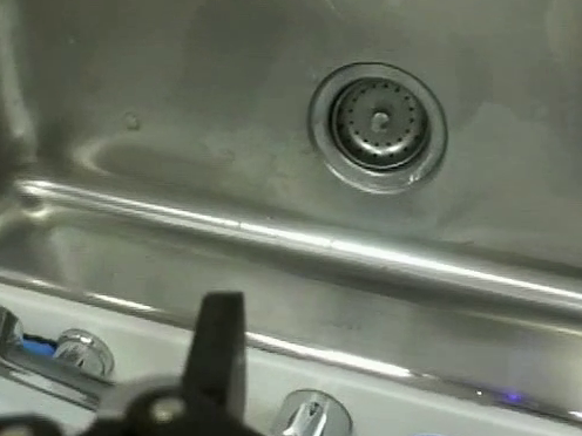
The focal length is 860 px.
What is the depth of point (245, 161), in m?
0.777
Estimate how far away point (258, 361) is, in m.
0.691
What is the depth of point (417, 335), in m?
0.703
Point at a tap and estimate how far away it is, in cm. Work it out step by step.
Location: (312, 423)
Edge pixels: (275, 420), (351, 423)
Span in pixels = √((351 - 275)² + (423 - 420)²) = 76 px
Actual span ≈ 6.0 cm
Depth = focal length × actual span / span in pixels = 860 × 6.0 / 76 = 67.9 cm
